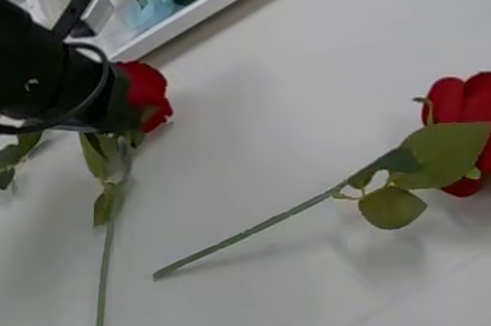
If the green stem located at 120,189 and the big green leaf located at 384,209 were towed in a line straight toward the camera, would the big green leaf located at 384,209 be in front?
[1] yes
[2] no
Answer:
1
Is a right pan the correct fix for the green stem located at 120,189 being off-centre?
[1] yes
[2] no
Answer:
2
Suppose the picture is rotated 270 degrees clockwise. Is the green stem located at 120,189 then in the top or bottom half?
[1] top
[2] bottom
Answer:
2
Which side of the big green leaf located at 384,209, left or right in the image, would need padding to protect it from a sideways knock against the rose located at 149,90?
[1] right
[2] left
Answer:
2
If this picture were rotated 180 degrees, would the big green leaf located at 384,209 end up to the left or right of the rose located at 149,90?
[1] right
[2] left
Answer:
2
